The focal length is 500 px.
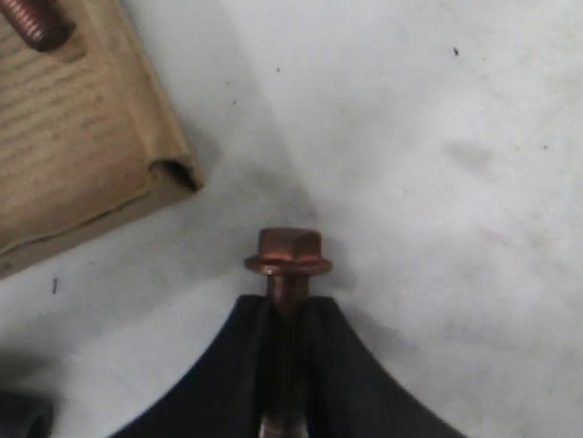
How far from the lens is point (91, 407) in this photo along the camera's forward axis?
127 mm

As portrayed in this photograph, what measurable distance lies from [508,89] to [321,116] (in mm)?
49

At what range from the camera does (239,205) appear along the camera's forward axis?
0.129 metres

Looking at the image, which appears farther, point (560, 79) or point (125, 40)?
point (560, 79)

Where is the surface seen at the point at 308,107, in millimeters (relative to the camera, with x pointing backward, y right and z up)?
(-130, 5, 29)

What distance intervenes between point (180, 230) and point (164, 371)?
0.115 feet

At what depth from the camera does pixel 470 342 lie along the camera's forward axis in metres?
0.129

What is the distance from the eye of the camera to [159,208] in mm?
124

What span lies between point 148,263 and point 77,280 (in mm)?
18

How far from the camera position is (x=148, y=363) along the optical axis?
12.7 cm

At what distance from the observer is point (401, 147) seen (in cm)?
13.0

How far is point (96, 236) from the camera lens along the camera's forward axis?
0.408 feet

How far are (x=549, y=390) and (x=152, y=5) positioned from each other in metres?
0.141

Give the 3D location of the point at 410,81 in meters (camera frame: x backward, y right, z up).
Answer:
(-0.131, 0.031, 0.036)

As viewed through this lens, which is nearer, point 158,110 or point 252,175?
point 158,110

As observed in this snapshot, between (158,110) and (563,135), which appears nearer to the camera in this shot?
(158,110)

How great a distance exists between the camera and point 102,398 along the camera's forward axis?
0.416 ft

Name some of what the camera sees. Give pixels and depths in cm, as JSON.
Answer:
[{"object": "bolt", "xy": [288, 252], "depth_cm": 10.9}]
